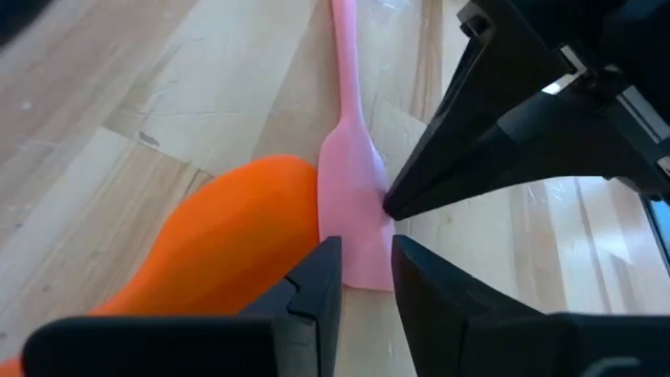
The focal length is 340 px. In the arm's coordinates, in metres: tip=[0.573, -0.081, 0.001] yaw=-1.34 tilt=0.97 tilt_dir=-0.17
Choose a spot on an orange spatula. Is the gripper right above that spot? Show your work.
Orange spatula: at (225, 246)
Where the gripper would land: (353, 259)
Gap right in the picture: about -0.043 m
Gap up in the picture: about -0.003 m
Picture right, in the arm's axes = (cos(yaw), sin(yaw)) = (cos(-1.34), sin(-1.34)) = (0.229, -0.973)
Picture up, in the arm's axes = (-sin(yaw), cos(yaw)) = (0.973, 0.229)
Move = gap right * picture right + gap up * picture up = -0.043 * (0.229, -0.973) + (-0.003) * (0.973, 0.229) = (-0.013, 0.041) m
Target = tip + move = (0.573, -0.081) + (-0.013, 0.041) = (0.560, -0.040) m
Distance to move = sqrt((-0.013)^2 + 0.041^2) = 0.043 m
Lined up (within 0.02 m)? 0.043 >= 0.02, so no
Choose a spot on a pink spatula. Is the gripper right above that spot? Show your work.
Pink spatula: at (351, 199)
Where the gripper would land: (353, 259)
Gap right in the picture: about -0.002 m
Gap up in the picture: about 0.021 m
Picture right, in the arm's axes = (cos(yaw), sin(yaw)) = (cos(-1.34), sin(-1.34)) = (0.229, -0.973)
Picture up, in the arm's axes = (-sin(yaw), cos(yaw)) = (0.973, 0.229)
Move = gap right * picture right + gap up * picture up = -0.002 * (0.229, -0.973) + 0.021 * (0.973, 0.229) = (0.020, 0.007) m
Target = tip + move = (0.573, -0.081) + (0.020, 0.007) = (0.593, -0.074) m
Distance to move = sqrt(0.020^2 + 0.007^2) = 0.021 m
Lined up (within 0.02 m)? 0.021 >= 0.02, so no
